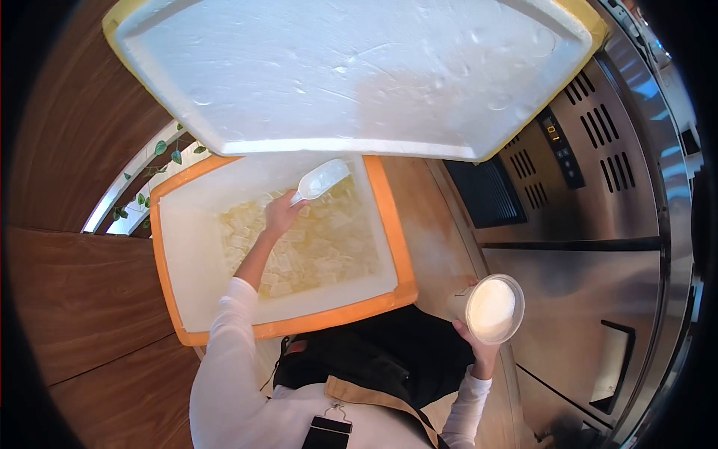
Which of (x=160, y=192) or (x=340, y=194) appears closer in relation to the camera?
(x=160, y=192)

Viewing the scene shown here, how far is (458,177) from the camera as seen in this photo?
1.975 feet

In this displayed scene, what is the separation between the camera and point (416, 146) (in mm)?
355

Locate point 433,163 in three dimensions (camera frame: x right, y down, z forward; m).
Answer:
(0.276, -0.221, 0.806)

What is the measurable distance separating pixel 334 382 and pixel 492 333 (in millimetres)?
222

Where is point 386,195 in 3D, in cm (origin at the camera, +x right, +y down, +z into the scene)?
(5.0, -4.9, 41.1)

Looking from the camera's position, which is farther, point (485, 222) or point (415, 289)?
point (485, 222)

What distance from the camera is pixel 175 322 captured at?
36.7 cm

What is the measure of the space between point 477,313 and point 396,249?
18.6 centimetres

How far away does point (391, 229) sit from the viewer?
0.404 metres

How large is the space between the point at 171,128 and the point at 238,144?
0.907ft

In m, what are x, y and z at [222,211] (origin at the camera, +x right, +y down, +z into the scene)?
(-0.459, -0.037, 0.680)

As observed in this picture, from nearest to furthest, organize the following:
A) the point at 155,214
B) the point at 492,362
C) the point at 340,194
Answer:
the point at 492,362 → the point at 155,214 → the point at 340,194

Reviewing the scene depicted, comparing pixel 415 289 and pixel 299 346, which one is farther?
pixel 299 346

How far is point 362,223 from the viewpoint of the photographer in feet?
2.196

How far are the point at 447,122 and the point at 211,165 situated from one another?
0.463 metres

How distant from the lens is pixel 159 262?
0.376 meters

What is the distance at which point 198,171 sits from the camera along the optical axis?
16.06 inches

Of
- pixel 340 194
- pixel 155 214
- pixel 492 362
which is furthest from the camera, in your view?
pixel 340 194

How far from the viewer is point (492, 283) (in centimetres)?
25.9

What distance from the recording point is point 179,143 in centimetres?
36.6

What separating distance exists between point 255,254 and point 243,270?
43 millimetres

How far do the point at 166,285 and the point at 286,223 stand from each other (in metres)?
0.339
